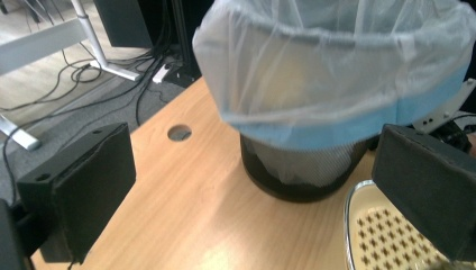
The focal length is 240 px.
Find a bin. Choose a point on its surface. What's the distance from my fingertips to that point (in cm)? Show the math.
Where the fingertips would meet: at (258, 151), depth ~ 11.4 cm
Bin: at (336, 90), depth ~ 19.8 cm
Forward = object depth - fingertip depth = 19.8 - 11.4 = 8.4 cm
Right of the fingertips ~ 7.0 cm
Down from the fingertips ~ -4.4 cm
Distance = sqrt(forward**2 + right**2 + down**2) = sqrt(8.4**2 + 7.0**2 + (-4.4)**2) = 11.8 cm
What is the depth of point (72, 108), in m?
1.580
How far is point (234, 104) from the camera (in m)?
0.279
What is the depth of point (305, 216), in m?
0.362
